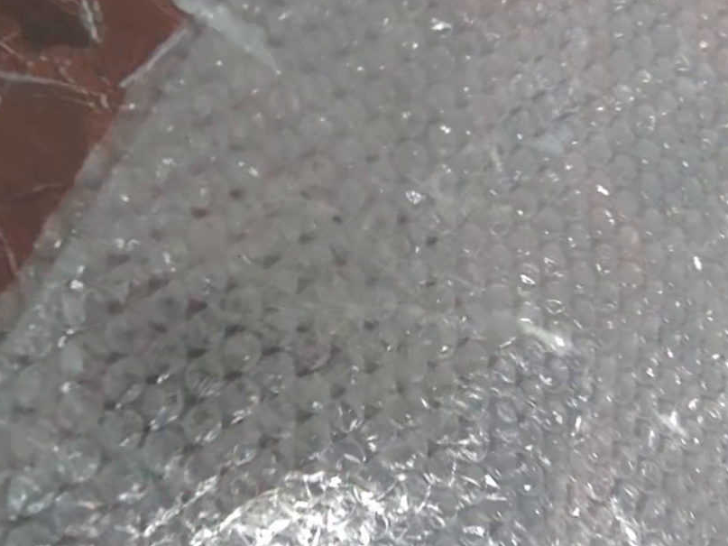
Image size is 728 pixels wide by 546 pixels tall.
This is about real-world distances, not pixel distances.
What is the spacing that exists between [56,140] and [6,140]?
0.034 ft

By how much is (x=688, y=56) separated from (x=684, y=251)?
0.208ft

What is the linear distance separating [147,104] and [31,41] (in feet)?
0.092

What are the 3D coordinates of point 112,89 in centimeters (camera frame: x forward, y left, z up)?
(14.7, 6.1, 4.1)

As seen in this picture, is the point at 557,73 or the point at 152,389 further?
the point at 557,73

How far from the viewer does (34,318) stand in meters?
0.139

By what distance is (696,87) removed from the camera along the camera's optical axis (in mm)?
209

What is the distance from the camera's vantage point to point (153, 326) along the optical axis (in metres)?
0.147

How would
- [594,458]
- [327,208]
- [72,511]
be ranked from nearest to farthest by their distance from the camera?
[72,511], [327,208], [594,458]

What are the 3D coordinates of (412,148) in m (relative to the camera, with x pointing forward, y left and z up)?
(0.172, -0.014, 0.033)

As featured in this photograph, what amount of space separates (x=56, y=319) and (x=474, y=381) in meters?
0.110

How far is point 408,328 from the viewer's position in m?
0.168

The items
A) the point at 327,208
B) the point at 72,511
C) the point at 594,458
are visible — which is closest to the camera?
the point at 72,511

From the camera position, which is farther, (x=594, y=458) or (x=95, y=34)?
(x=594, y=458)

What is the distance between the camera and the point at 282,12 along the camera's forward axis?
0.162m

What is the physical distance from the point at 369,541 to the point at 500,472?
0.139ft

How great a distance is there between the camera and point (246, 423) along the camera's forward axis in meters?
0.152

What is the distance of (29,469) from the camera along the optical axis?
0.447ft

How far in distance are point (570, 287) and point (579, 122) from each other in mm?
49

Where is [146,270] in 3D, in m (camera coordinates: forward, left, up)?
(0.147, 0.053, 0.001)

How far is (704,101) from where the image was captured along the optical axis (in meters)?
0.209

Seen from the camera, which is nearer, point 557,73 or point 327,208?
point 327,208

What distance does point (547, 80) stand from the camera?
188 mm
